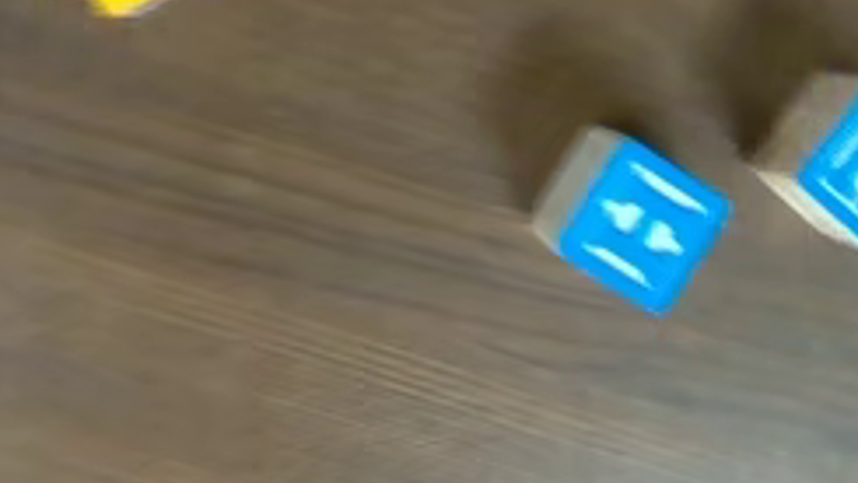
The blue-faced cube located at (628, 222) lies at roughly 253 millimetres from the camera.
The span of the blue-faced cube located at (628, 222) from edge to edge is 40 millimetres.
